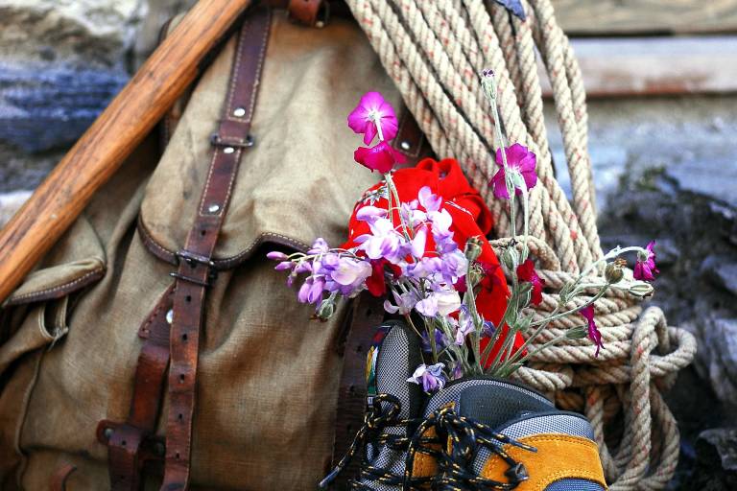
the red flower located at [592, 327] major axis length: 3.5 centimeters
the bouquet of wildflowers physical width: 26.5 centimeters
the pink flower located at [516, 167] breadth: 4.1 centimeters
length (the leather buckle located at [231, 142]): 4.0 centimeters
